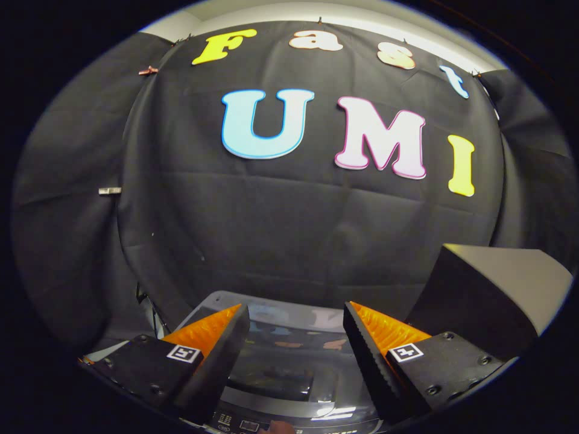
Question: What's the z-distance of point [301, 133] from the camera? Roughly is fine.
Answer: 48 centimeters

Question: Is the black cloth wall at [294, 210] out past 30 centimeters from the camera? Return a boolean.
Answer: true

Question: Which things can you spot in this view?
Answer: Gripper fingers, square markers, colorful letters, black curtain, clips, glossy dark lid

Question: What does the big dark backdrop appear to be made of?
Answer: Black fabric

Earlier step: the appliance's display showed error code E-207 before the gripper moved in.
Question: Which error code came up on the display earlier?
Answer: The display showed error code E-207.

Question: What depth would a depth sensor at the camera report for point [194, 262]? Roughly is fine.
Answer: 54 centimeters

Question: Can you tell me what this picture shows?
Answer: A fisheye view past two gripper fingers shows a glossy dark-lidded appliance in front of a black backdrop decorated with colorful letters.

